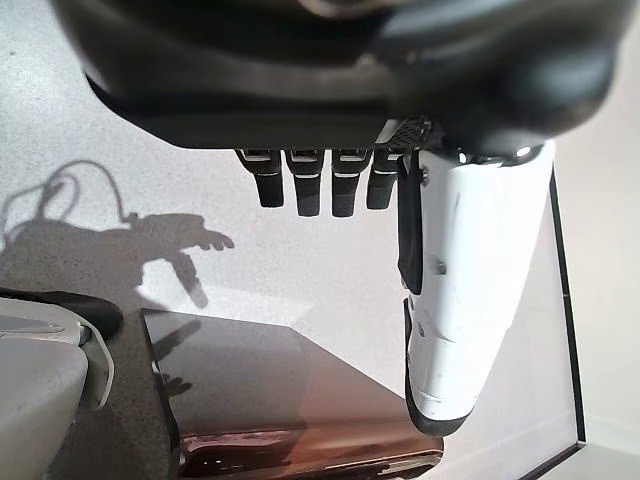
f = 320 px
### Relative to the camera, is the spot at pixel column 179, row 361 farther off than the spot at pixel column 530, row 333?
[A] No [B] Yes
A

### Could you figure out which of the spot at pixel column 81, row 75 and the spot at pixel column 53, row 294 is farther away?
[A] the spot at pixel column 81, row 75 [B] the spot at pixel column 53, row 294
A

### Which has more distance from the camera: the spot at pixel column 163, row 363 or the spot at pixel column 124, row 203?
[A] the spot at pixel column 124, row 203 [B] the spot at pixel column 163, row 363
A

